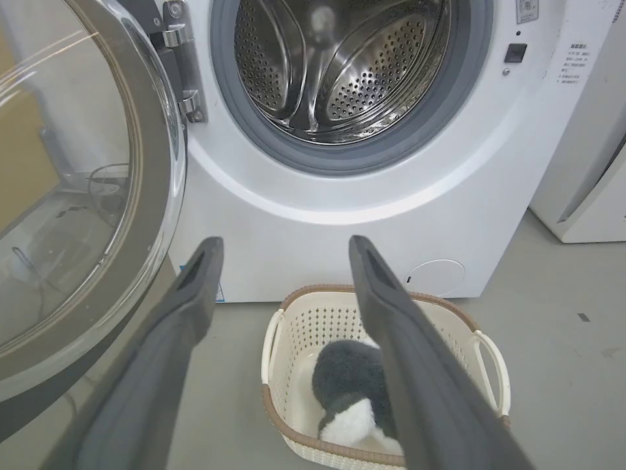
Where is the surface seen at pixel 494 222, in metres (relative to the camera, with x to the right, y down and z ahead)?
(0.297, -0.021, 0.541)

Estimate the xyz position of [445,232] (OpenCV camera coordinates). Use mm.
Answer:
(220, -4, 551)

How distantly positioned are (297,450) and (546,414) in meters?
0.41

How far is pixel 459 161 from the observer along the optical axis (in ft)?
1.59

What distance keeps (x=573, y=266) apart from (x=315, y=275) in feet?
2.11

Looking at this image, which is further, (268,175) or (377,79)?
(377,79)

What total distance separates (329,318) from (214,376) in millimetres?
232

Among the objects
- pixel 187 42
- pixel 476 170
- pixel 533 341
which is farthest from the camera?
pixel 533 341

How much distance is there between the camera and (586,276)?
757 millimetres

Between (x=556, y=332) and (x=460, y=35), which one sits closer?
(x=460, y=35)

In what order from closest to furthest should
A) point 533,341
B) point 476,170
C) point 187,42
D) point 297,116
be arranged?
1. point 187,42
2. point 476,170
3. point 533,341
4. point 297,116

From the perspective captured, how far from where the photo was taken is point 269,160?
0.47 m

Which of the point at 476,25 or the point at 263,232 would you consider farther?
the point at 263,232

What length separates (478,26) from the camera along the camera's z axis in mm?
372

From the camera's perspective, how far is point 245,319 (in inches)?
25.89

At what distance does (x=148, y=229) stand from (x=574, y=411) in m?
0.69

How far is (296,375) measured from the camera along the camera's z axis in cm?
54.3

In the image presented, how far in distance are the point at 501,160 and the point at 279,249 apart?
1.206 ft

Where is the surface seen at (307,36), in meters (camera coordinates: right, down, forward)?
(-0.014, -0.433, 0.679)

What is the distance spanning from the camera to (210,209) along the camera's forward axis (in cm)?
50.1

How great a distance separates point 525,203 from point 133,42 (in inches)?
22.46

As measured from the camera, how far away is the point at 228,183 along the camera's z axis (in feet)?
1.58

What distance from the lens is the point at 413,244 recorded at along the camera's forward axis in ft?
1.86
